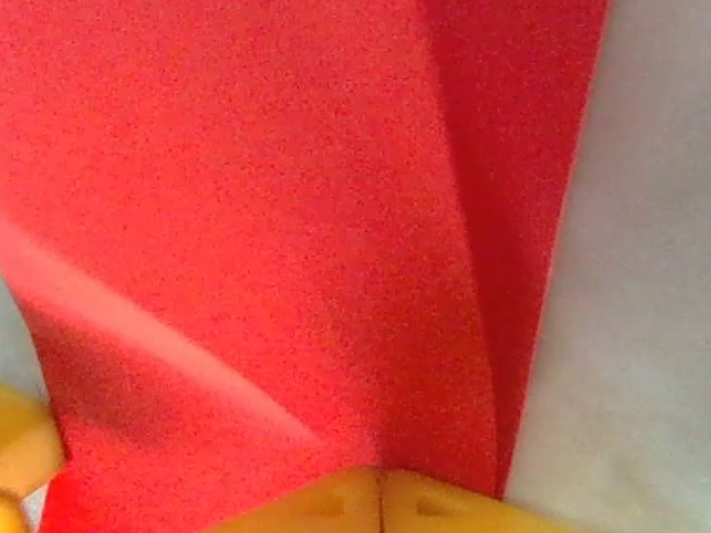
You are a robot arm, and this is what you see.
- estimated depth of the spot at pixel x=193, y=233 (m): 0.103
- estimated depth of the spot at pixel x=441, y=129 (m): 0.071
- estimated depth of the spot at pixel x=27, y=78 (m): 0.121
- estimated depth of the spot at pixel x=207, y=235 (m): 0.101
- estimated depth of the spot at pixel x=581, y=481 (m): 0.075
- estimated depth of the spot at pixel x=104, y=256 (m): 0.121
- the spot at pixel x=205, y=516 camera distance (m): 0.128
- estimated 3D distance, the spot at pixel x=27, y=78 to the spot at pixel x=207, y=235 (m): 0.047
